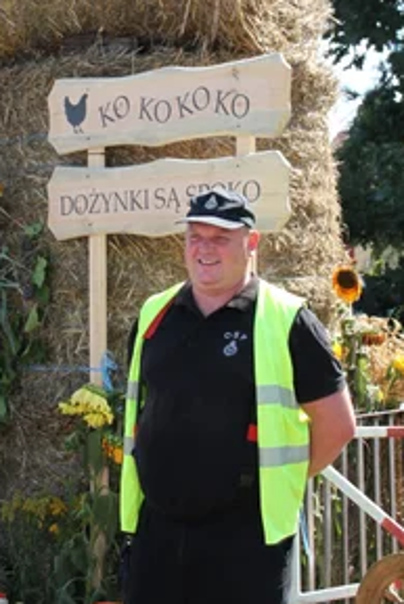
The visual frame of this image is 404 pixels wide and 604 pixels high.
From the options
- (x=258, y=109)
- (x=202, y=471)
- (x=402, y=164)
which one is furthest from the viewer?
(x=402, y=164)

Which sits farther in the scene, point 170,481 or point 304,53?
point 304,53

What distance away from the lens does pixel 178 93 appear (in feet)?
17.4

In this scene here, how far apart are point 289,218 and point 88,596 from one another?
5.18ft

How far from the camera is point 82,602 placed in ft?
17.5

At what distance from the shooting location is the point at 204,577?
3.99 meters

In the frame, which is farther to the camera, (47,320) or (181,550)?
(47,320)

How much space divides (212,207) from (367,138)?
11.1 meters

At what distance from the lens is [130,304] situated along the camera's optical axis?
5519 mm

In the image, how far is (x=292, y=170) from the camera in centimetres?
533

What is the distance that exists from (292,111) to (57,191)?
98 centimetres

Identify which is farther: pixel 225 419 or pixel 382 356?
pixel 382 356

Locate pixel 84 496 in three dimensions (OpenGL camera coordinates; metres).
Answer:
(-0.43, -0.70, -5.30)

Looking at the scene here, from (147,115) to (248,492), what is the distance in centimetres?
190

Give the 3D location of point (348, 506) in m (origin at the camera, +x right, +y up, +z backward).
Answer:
(0.55, -0.77, -5.59)

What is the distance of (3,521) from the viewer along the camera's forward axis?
5767mm

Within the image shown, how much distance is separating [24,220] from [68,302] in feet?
1.36

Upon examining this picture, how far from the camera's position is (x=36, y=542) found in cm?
563

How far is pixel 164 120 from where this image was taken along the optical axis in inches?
210

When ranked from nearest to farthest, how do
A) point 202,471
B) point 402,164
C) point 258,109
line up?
point 202,471
point 258,109
point 402,164

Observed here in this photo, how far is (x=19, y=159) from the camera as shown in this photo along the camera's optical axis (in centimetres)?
584

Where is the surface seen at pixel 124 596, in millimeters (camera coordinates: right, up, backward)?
(-226, -846, -4240)

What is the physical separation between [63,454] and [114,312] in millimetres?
591
